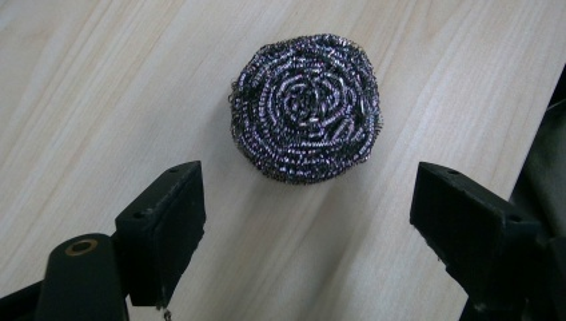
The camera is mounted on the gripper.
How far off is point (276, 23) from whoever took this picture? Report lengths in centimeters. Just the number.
14.8

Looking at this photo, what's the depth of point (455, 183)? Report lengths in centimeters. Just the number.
7.9

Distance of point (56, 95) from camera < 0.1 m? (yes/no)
no

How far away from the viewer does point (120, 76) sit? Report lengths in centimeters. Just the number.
14.2

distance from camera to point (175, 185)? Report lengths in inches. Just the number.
3.1

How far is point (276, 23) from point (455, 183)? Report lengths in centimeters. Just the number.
11.4

